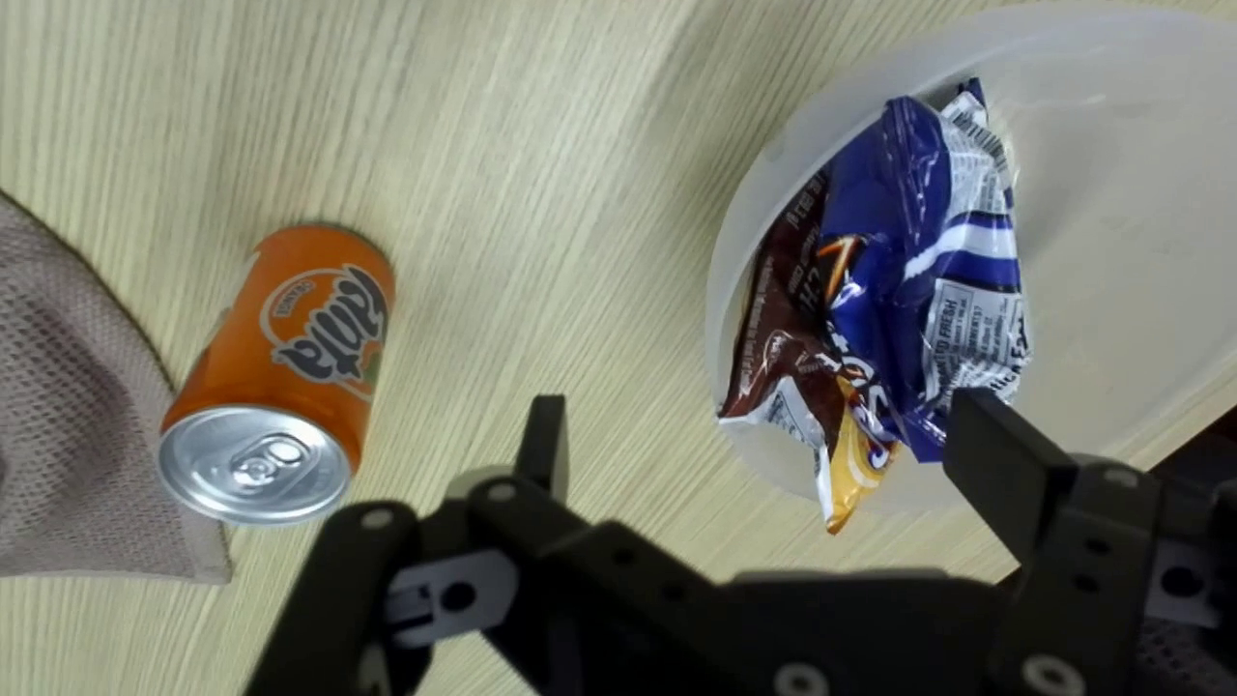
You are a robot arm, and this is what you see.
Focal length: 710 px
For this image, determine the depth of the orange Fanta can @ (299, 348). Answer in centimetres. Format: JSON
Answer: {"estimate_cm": 21.9}
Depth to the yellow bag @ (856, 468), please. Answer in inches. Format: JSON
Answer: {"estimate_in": 10.4}
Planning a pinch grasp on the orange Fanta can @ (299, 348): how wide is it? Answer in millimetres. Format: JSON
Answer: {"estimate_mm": 55}
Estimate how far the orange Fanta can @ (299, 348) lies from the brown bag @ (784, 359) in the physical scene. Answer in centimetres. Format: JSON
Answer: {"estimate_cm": 15.9}
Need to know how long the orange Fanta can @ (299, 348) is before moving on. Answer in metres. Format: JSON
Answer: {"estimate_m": 0.114}
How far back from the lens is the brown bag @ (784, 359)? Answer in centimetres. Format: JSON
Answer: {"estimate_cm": 24.6}
